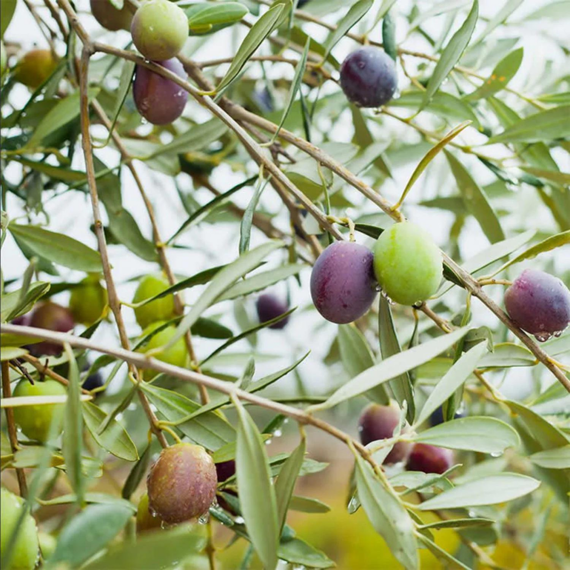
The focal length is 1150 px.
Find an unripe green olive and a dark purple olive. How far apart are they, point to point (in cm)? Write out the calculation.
Unripe green olive: at (407, 263), depth ≈ 31.2 cm
Dark purple olive: at (343, 282), depth ≈ 32.3 cm
Offset across the image ≈ 1.8 cm
Depth offset = 32.3 - 31.2 = 1.1 cm
Distance = sqrt(offset across the image^2 + depth offset^2) = sqrt(1.8^2 + 1.1^2) = 2.1 cm
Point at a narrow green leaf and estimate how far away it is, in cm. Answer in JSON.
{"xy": [73, 428], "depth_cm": 28.6}
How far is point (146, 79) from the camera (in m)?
0.38
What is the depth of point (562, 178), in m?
0.43
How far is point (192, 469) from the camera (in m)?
0.32
